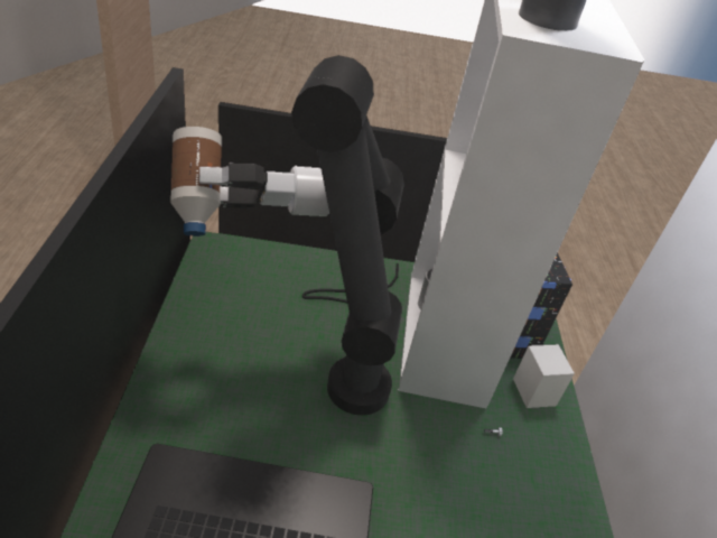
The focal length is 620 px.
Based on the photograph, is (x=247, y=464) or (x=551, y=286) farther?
(x=551, y=286)

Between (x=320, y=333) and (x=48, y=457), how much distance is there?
0.530 metres

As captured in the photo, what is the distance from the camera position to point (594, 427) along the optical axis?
1.511 m

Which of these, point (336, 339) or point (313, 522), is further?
point (336, 339)

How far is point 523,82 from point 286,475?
2.154ft

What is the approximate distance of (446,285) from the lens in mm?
951

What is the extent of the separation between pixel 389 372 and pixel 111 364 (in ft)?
1.536

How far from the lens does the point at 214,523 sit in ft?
2.880

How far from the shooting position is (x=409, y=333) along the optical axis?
3.992 ft

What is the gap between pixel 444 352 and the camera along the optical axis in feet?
3.426

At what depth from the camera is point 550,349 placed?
1125mm

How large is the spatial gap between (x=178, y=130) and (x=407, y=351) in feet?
1.908

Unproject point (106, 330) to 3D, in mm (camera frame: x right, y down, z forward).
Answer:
(-387, 94, 953)

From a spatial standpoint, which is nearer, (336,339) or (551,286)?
(551,286)

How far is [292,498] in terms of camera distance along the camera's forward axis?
92.5cm

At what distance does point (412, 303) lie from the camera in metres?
1.284

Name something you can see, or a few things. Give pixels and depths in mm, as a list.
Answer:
- box [542, 376]: 1077 mm
- bottle [186, 176]: 852 mm

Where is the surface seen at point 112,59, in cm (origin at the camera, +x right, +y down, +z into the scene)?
(-98.2, -83.4, 247.4)
